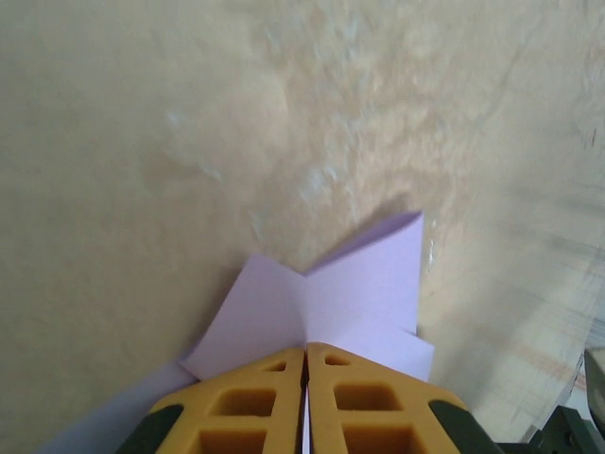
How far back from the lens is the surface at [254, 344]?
Around 7.9cm.
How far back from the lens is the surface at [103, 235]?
Around 5.4cm.
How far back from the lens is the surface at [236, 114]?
Around 6.2cm.
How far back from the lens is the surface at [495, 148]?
Around 13.5cm.
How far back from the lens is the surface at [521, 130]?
Around 14.7cm.
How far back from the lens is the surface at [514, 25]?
Around 11.7cm.
